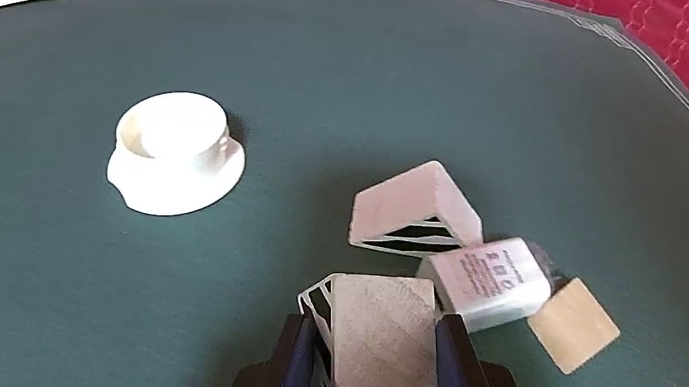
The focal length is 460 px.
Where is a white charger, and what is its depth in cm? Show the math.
Pixel: (487, 291)
Edges: (476, 246), (497, 325)
Size in the image = √((497 − 476)² + (325 − 246)²) = 82 px
True size ≈ 3.0 cm
Depth = focal length × true size ÷ size in the image = 460 × 3.0 ÷ 82 = 16.8 cm
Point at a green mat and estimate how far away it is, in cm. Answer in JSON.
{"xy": [6, 280], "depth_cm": 13.4}
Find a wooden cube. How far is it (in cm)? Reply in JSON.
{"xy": [573, 334], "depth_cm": 16.3}
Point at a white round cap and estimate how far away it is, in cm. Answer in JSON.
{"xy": [176, 162], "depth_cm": 16.9}
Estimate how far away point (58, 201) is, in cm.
16.6
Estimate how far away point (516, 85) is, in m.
0.320
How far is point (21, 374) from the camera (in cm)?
11.4
